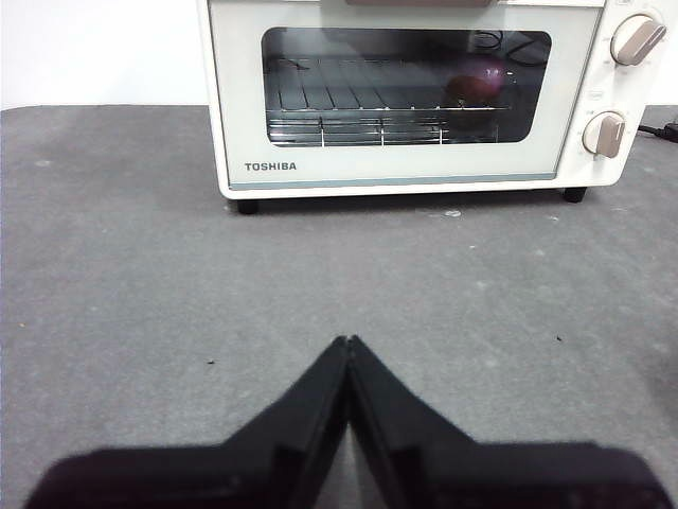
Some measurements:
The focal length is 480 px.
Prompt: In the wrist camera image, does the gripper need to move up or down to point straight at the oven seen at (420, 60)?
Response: Up

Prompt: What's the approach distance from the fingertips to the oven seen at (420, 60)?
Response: ~28.9 centimetres

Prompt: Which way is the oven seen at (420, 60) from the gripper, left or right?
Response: Right

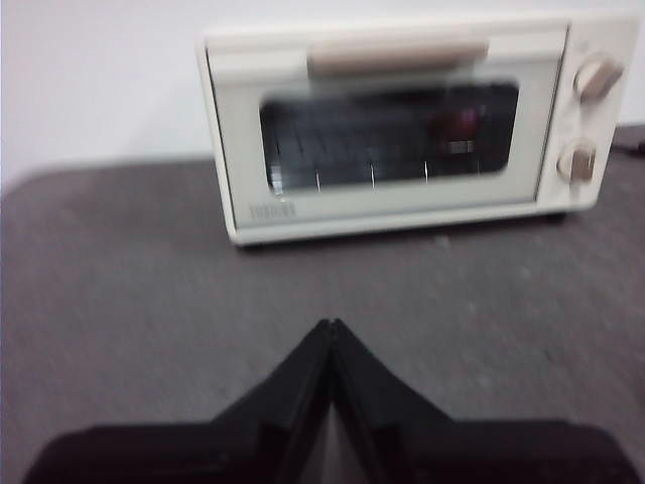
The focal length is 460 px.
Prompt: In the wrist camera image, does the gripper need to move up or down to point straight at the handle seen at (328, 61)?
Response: Up

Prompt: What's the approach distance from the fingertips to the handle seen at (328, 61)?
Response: ~26.3 centimetres

